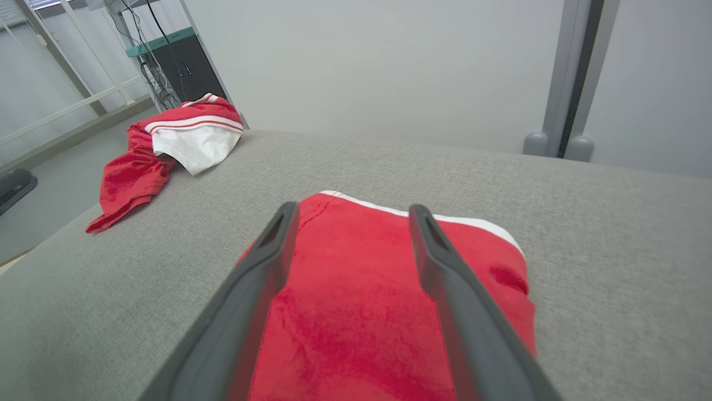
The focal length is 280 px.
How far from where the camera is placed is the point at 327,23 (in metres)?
0.612

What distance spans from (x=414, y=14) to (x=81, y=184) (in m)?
2.439

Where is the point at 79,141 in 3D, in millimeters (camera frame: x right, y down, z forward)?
(-2216, -472, 2155)

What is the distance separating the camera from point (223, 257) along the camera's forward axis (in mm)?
252

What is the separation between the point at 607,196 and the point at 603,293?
103mm

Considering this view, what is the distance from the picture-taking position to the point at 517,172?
26.7 cm

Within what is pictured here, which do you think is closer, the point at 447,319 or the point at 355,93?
the point at 447,319

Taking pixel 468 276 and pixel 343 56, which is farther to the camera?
pixel 343 56

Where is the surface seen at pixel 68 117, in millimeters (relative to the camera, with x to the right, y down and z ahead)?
(-2376, -685, 2203)

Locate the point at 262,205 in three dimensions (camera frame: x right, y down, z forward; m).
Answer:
(-0.100, 0.005, 0.302)

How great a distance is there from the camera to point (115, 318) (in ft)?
0.757

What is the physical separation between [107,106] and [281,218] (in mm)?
3323

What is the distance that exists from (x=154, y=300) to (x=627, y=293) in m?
0.339

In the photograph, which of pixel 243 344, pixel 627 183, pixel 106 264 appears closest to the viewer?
pixel 243 344

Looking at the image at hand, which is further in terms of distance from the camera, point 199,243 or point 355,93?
point 355,93

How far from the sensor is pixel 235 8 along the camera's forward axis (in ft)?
2.404

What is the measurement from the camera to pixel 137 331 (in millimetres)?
214

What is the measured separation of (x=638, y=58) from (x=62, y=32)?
339.6cm

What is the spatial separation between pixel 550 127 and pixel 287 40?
629 millimetres

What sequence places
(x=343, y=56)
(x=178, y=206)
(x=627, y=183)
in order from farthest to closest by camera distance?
(x=343, y=56) > (x=178, y=206) > (x=627, y=183)

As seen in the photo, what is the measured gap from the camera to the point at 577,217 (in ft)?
0.679

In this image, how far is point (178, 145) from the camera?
0.394 metres

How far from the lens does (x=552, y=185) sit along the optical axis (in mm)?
242
